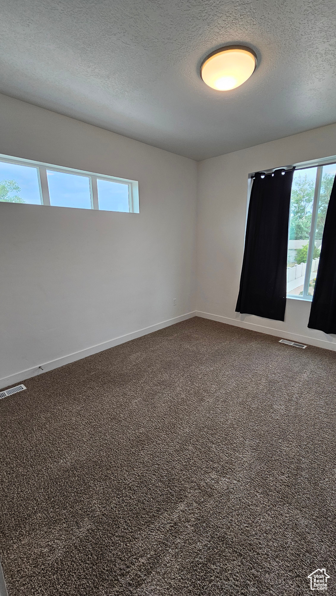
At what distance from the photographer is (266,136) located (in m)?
3.06

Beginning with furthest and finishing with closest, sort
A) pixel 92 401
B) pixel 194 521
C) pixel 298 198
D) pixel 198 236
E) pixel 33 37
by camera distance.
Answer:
pixel 198 236, pixel 298 198, pixel 92 401, pixel 33 37, pixel 194 521

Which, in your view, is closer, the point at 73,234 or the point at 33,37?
the point at 33,37

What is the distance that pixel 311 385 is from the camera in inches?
94.6

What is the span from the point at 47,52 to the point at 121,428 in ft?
8.91

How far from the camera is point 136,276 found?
11.3 feet

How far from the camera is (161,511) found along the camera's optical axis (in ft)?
4.25

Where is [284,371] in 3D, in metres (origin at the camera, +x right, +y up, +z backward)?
(1.27, -0.80, -2.66)

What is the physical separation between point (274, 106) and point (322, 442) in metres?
2.93

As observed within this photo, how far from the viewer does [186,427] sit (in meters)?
1.89

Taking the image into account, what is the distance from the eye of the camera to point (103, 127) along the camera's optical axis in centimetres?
278

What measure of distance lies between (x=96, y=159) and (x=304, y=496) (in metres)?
3.45

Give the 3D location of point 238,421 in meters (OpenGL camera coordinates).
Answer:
(0.56, -0.99, -1.94)

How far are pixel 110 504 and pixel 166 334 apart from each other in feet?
8.05

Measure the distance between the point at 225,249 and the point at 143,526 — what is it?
3541 millimetres

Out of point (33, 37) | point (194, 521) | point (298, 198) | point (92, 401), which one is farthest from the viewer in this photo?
point (298, 198)

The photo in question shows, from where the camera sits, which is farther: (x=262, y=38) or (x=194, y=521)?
(x=262, y=38)

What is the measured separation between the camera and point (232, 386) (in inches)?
94.3

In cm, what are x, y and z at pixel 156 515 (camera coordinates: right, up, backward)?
(-6, -114, -128)

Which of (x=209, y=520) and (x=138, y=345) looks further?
(x=138, y=345)

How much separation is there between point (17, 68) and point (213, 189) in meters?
2.85

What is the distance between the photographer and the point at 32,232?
241 cm

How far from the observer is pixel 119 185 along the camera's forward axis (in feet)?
10.4
